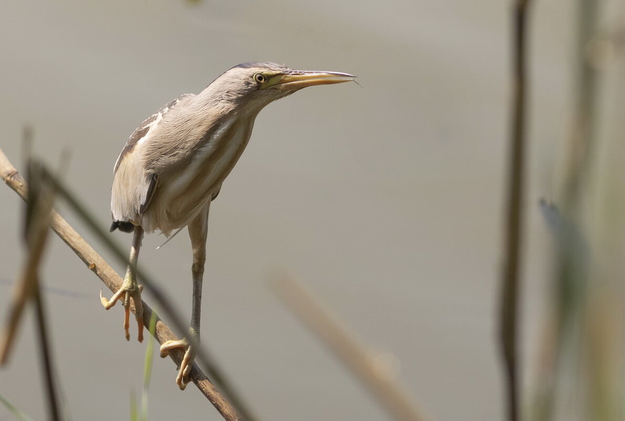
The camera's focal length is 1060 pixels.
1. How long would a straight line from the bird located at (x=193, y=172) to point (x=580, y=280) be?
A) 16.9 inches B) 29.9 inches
A
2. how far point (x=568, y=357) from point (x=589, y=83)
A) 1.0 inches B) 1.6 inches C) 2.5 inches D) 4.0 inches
D
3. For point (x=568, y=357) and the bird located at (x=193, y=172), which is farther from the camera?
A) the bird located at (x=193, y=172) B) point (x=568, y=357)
A
